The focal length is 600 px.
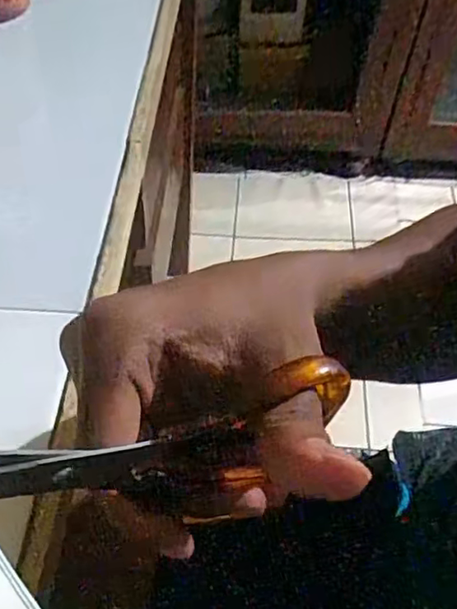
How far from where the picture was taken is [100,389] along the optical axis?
7.28 inches

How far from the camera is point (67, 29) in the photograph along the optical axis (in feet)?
2.089

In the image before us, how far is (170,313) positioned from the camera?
19.3 centimetres

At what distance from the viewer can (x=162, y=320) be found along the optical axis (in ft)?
0.626

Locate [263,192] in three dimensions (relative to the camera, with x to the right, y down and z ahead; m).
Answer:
(0.075, -0.269, 1.716)

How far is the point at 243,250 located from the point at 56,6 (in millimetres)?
971

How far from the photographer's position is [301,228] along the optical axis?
1.623 metres

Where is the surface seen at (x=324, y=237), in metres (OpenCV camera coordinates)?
(0.221, -0.143, 1.601)

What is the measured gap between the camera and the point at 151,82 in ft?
1.561

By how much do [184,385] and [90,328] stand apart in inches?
1.34

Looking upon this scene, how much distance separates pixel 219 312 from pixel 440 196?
1.610 m

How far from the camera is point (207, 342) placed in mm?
192

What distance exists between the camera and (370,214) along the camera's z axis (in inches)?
65.16

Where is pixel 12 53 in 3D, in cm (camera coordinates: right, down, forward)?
(-19.7, -21.7, 58.1)

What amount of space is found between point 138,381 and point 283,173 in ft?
5.287

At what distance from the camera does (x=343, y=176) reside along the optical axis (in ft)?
5.804

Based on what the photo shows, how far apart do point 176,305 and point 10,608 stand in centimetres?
10.7

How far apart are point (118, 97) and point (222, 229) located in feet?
2.780
